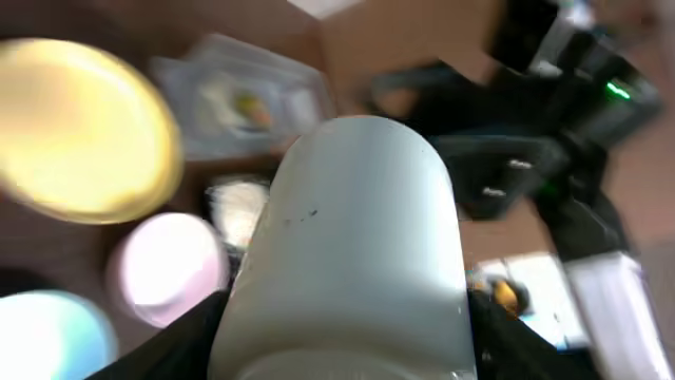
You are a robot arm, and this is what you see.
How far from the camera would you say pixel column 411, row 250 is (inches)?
Approx. 3 inches.

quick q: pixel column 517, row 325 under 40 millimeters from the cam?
No.

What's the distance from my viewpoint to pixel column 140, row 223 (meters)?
Approx. 0.38 meters.

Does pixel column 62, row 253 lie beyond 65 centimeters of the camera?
No.

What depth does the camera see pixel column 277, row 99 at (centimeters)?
Approx. 69 centimeters.

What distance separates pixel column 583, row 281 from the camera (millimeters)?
Approx. 287 millimeters.

